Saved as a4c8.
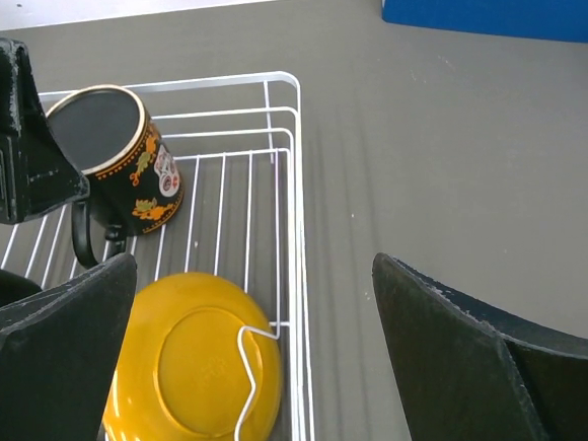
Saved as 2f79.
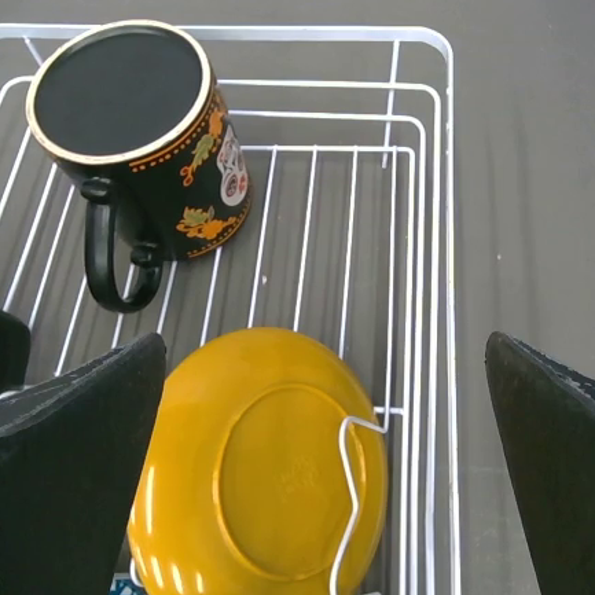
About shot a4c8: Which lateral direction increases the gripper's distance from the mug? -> right
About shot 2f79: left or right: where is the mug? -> left
